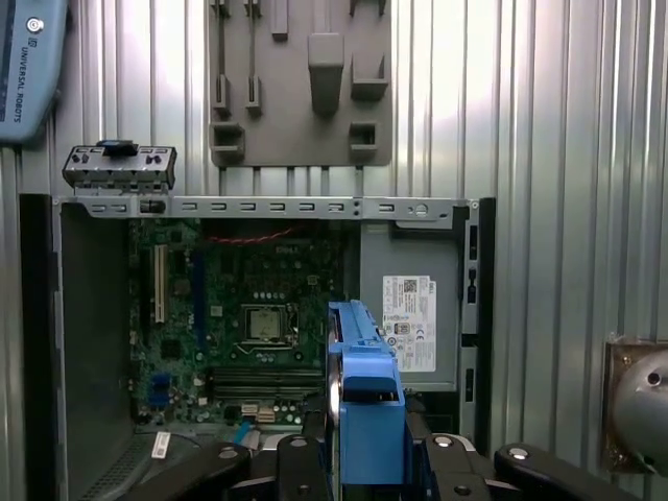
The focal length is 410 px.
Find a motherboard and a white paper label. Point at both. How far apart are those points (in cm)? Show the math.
Motherboard: at (228, 300), depth ≈ 46.3 cm
White paper label: at (409, 296), depth ≈ 32.6 cm
Gap in the image plane ≈ 17.9 cm
Depth gap = 46.3 - 32.6 = 13.7 cm
Total distance = sqrt(gap in the image plane^2 + depth gap^2) = sqrt(17.9^2 + 13.7^2) = 22.5 cm
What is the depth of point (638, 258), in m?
0.485
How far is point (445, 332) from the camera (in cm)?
32.7
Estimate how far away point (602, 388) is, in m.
0.492
